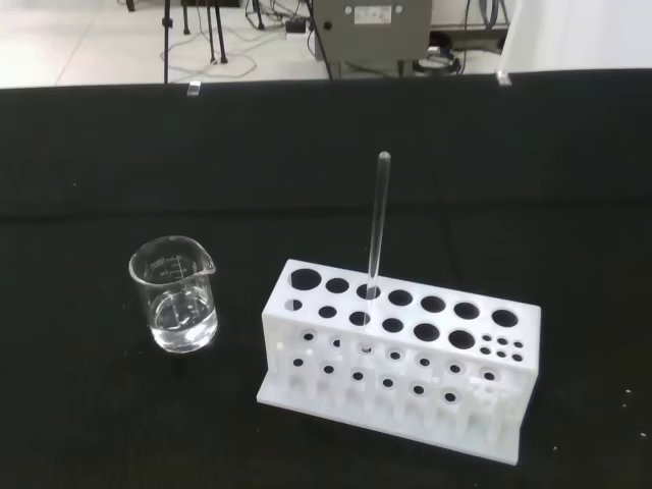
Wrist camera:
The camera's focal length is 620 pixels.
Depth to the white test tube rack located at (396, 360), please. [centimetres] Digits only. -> 52.4
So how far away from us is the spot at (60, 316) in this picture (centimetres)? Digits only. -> 64.6
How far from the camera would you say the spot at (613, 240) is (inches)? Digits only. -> 28.5
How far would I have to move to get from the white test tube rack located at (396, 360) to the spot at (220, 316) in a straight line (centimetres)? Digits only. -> 20.8
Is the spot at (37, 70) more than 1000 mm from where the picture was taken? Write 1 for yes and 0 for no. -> 1
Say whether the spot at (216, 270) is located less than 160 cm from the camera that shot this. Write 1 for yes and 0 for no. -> 1
